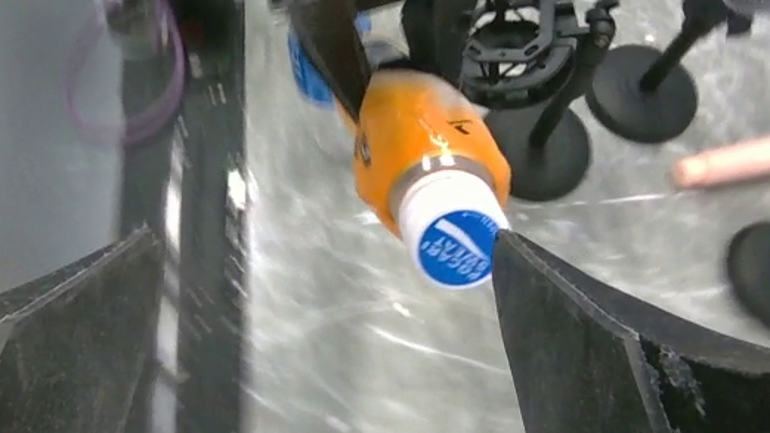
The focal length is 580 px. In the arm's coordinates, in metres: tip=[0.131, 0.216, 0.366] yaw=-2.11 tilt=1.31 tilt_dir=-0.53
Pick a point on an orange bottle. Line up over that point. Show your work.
Orange bottle: at (429, 166)
Going straight down, the gripper lands at: (366, 378)
Error right in the picture ≈ 0.030 m
Error up in the picture ≈ 0.030 m
Picture right, in the arm's axes = (cos(yaw), sin(yaw)) = (cos(-2.11), sin(-2.11)) = (-0.513, -0.858)
Picture up, in the arm's axes = (-sin(yaw), cos(yaw)) = (0.858, -0.513)
Move = error right * picture right + error up * picture up = 0.030 * (-0.513, -0.858) + 0.030 * (0.858, -0.513) = (0.010, -0.041) m
Target = tip + move = (0.131, 0.216) + (0.010, -0.041) = (0.141, 0.175) m
Distance to move = sqrt(0.010^2 + (-0.041)^2) = 0.042 m
Already lined up (within 0.02 m)? 0.042 >= 0.02, so no
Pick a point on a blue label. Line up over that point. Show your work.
Blue label: at (455, 247)
Going straight down, the gripper lands at: (366, 378)
Error right in the picture ≈ 0.035 m
Error up in the picture ≈ 0.002 m
Picture right, in the arm's axes = (cos(yaw), sin(yaw)) = (cos(-2.11), sin(-2.11)) = (-0.513, -0.858)
Picture up, in the arm's axes = (-sin(yaw), cos(yaw)) = (0.858, -0.513)
Move = error right * picture right + error up * picture up = 0.035 * (-0.513, -0.858) + 0.002 * (0.858, -0.513) = (-0.016, -0.031) m
Target = tip + move = (0.131, 0.216) + (-0.016, -0.031) = (0.115, 0.185) m
Distance to move = sqrt((-0.016)^2 + (-0.031)^2) = 0.035 m
Already lined up (within 0.02 m)? 0.035 >= 0.02, so no
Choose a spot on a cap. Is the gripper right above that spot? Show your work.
Cap: at (451, 219)
Going straight down, the gripper lands at: (366, 378)
Error right in the picture ≈ 0.033 m
Error up in the picture ≈ 0.008 m
Picture right, in the arm's axes = (cos(yaw), sin(yaw)) = (cos(-2.11), sin(-2.11)) = (-0.513, -0.858)
Picture up, in the arm's axes = (-sin(yaw), cos(yaw)) = (0.858, -0.513)
Move = error right * picture right + error up * picture up = 0.033 * (-0.513, -0.858) + 0.008 * (0.858, -0.513) = (-0.010, -0.032) m
Target = tip + move = (0.131, 0.216) + (-0.010, -0.032) = (0.121, 0.184) m
Distance to move = sqrt((-0.010)^2 + (-0.032)^2) = 0.034 m
Lined up (within 0.02 m)? 0.034 >= 0.02, so no
